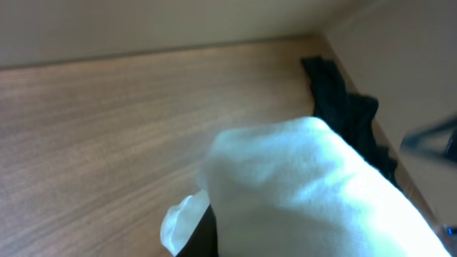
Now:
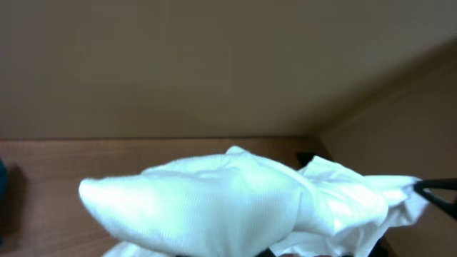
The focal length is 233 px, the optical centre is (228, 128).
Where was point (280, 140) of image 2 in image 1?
[280, 44]
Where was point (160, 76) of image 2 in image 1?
out of view
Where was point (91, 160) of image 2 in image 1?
out of view
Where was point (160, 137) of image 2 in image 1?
[104, 56]
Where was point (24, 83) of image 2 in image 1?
out of view
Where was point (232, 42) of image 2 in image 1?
out of view
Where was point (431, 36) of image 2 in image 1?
out of view
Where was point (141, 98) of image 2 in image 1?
out of view
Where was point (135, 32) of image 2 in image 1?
out of view
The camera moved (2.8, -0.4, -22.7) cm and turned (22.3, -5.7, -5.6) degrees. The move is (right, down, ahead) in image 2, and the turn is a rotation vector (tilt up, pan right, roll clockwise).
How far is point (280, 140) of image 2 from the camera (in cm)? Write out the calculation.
Same point in image 1: (280, 44)
Lens distortion: small
Corrected for the turn = (280, 44) rotated by (-22.3, 5.7, 5.6) degrees = (305, 143)
Shift in x = 305 - 280 = 25 px
Pixels from centre = 305 - 228 = 77 px
Depth = (focal length * move right - pixels from centre * move ahead) / shift = (233 * 2.8 - 77 * (-22.7)) / 25 = (652.4 - (-1747.9)) / 25 = 2400.3 / 25 = 96.0 cm
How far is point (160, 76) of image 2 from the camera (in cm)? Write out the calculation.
Same point in image 1: out of view, so can't triangulate
Depth ≈ 47.4 cm
